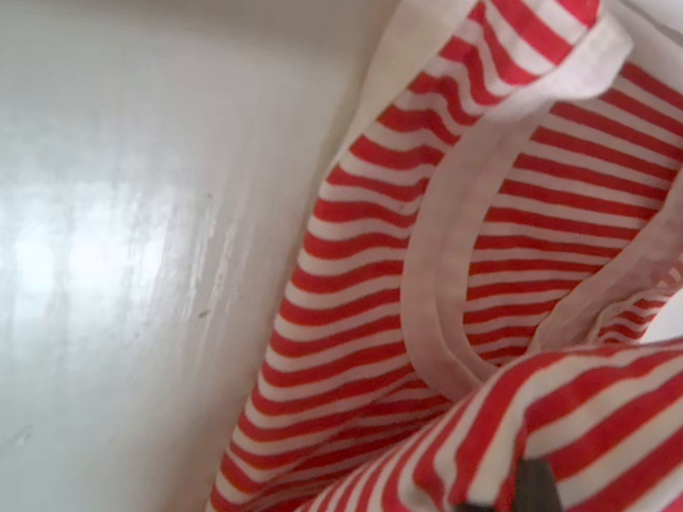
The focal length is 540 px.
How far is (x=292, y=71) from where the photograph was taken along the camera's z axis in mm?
115

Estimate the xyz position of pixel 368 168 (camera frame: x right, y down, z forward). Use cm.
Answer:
(0.7, -1.9, 12.6)

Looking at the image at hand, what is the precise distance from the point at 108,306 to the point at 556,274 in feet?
0.46

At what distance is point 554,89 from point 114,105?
0.278 feet

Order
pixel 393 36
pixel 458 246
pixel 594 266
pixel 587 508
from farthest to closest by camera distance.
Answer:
pixel 594 266
pixel 458 246
pixel 393 36
pixel 587 508

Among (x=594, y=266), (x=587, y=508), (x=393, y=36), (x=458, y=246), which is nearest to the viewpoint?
(x=587, y=508)

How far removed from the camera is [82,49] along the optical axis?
100 millimetres

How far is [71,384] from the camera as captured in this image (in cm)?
13.9

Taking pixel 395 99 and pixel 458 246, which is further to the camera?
pixel 458 246

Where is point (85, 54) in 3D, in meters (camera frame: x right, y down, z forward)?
(-0.040, -0.032, 0.101)

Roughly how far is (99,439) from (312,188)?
7.2 centimetres

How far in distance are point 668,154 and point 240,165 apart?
0.15 m

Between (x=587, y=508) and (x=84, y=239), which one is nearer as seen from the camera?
(x=587, y=508)

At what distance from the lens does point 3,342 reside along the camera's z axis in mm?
127

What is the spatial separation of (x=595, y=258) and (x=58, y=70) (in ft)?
0.58

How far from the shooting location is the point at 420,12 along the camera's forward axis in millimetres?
109

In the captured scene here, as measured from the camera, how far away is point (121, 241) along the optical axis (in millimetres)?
124

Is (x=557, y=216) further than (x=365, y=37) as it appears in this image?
Yes

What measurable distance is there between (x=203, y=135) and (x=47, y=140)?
23mm

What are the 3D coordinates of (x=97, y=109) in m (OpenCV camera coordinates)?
(-0.039, -0.024, 0.107)

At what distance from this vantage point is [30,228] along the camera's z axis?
0.381 ft

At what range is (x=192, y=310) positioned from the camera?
0.14 metres

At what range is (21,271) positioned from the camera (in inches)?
4.73
